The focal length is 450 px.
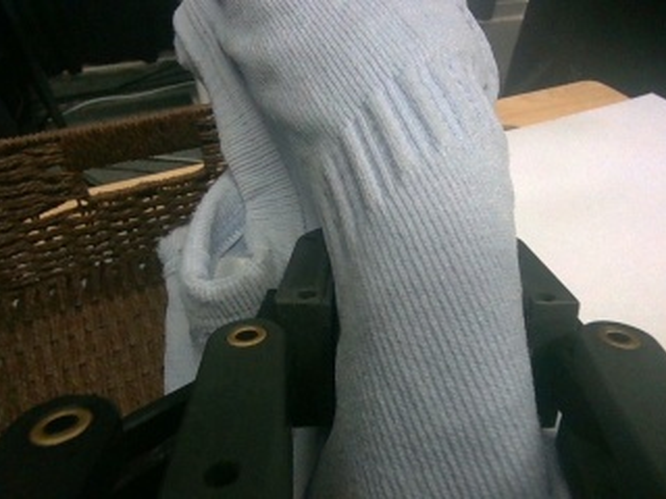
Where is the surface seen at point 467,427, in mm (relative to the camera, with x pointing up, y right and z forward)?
(-27, 20, 66)

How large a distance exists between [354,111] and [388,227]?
24 millimetres

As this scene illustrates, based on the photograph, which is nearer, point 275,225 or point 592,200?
point 275,225

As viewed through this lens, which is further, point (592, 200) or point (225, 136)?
point (592, 200)

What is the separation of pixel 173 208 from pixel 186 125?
0.230ft

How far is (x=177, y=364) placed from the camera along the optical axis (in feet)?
0.399

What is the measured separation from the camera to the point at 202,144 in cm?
33.1

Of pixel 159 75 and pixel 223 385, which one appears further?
pixel 159 75

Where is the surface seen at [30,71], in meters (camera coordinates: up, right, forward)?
(0.498, -0.845, 1.319)

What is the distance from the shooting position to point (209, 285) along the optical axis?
0.355 ft

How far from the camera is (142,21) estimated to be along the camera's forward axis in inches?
71.96

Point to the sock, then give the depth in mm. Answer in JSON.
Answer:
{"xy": [413, 240], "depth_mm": 73}

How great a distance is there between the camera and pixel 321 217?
0.087m

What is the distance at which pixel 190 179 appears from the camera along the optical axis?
0.349 metres

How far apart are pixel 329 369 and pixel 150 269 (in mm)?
317

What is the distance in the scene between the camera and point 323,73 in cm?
8.7

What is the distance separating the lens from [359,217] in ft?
0.259

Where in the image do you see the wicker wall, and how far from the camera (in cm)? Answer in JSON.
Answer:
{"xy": [38, 196], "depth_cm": 30.8}

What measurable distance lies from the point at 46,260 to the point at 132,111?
1.622m
